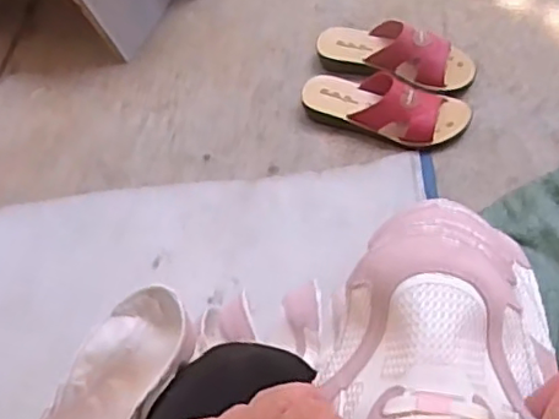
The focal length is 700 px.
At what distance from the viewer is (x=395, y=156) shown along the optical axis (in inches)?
36.65

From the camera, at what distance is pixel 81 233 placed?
94.1cm

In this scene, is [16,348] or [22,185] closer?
[16,348]

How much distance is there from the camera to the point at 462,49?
103.0cm

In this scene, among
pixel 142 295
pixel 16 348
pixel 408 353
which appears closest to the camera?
pixel 408 353

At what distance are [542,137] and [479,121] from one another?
0.088 m

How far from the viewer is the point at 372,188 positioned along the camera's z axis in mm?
904

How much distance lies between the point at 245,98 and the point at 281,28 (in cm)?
14.7

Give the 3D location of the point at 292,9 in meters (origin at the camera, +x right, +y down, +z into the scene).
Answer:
(0.021, -0.323, 1.115)

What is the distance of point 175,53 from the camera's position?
1.098 m

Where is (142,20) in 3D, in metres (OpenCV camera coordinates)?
(-0.212, -0.298, 1.115)

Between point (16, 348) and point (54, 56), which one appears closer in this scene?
point (16, 348)

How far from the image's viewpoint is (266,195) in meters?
0.918

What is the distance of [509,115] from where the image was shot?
0.951m

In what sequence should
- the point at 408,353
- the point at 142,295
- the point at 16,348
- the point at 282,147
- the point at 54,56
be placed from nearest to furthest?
1. the point at 408,353
2. the point at 142,295
3. the point at 16,348
4. the point at 282,147
5. the point at 54,56

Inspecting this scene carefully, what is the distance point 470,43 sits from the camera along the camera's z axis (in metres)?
1.032

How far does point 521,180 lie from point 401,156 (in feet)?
0.531

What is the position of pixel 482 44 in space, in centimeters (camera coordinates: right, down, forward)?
(31.0, -25.2, 102.9)

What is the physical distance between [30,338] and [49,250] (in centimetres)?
11.2

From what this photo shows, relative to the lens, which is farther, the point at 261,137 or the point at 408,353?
the point at 261,137

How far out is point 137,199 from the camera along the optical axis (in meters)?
0.956

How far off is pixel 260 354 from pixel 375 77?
607 millimetres

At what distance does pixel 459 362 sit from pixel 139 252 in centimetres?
64.2
